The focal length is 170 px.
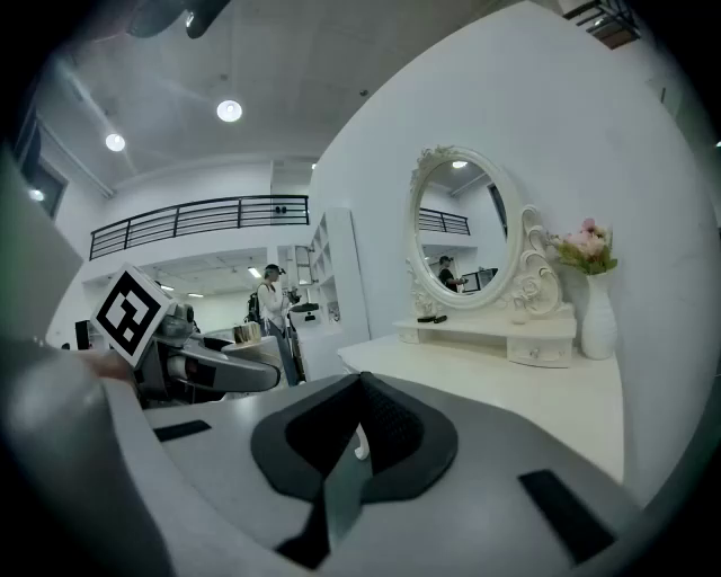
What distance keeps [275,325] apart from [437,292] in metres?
2.626

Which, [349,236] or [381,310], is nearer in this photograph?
[381,310]

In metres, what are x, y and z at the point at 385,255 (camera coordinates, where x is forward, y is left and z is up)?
(1.139, -0.166, 0.225)

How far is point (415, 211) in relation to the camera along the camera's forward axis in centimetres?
79.3

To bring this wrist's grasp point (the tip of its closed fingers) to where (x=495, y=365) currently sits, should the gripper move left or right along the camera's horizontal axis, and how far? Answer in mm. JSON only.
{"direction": "right", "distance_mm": 373}

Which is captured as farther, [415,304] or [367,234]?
[367,234]

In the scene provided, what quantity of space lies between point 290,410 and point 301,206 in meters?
4.271

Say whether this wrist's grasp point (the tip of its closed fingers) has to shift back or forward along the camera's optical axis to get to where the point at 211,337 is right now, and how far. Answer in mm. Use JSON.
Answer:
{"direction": "forward", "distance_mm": 65}

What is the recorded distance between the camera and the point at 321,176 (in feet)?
8.056

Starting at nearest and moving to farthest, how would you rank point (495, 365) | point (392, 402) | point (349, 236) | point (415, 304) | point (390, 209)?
point (392, 402) → point (495, 365) → point (415, 304) → point (390, 209) → point (349, 236)

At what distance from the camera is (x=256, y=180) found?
3427 mm

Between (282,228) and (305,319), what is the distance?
6.862 ft

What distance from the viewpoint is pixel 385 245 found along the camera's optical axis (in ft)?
3.694

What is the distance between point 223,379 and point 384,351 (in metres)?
0.678

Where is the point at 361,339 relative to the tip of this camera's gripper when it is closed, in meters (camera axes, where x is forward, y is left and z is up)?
(1.358, -0.003, -0.402)

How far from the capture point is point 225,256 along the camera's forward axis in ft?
10.416

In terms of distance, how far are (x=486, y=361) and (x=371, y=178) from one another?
4.431ft

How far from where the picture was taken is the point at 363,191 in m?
1.321

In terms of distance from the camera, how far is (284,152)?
11.302ft

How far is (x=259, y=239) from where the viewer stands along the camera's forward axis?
313.4 centimetres

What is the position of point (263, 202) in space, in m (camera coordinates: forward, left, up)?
(3.317, 2.234, 1.954)

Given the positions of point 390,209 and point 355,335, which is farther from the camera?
point 355,335

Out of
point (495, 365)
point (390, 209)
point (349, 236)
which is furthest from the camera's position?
point (349, 236)

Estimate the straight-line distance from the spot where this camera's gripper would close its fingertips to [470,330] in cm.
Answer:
51.1

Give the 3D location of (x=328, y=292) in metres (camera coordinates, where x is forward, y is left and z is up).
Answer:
(1.903, 0.375, -0.047)

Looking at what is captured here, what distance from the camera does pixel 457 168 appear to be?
54.8cm

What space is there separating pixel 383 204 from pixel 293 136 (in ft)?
14.349
